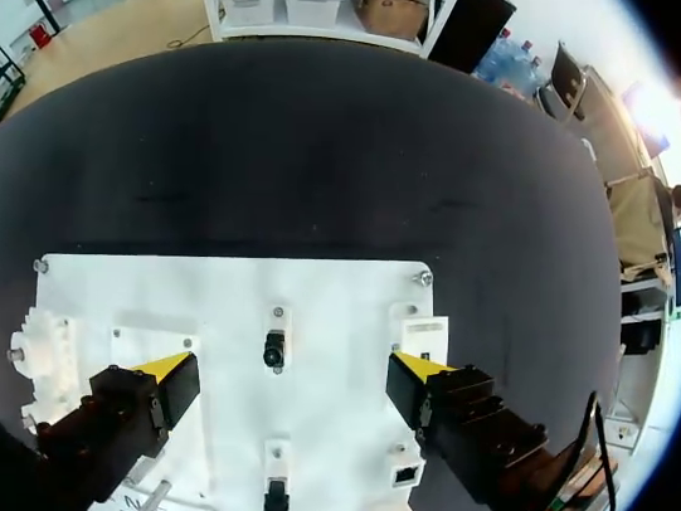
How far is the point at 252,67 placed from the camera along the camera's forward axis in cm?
17.7

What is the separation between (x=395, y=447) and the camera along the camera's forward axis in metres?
0.134

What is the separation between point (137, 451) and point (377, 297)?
0.136m

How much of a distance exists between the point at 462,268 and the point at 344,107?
0.145 m

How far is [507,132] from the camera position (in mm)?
219

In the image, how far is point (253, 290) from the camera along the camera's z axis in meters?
0.139

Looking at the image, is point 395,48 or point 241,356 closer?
point 241,356

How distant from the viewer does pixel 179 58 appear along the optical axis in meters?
0.167

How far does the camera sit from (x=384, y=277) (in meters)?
0.154

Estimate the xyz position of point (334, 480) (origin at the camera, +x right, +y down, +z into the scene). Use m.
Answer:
(0.002, 0.140, 0.123)

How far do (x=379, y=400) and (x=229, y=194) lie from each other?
0.505 ft

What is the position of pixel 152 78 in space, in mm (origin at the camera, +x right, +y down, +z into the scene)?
(-164, -168, 158)

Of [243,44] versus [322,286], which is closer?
[322,286]

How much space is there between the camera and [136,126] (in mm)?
147

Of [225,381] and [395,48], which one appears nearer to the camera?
[225,381]

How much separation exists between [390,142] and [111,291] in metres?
0.217

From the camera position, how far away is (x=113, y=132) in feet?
0.466
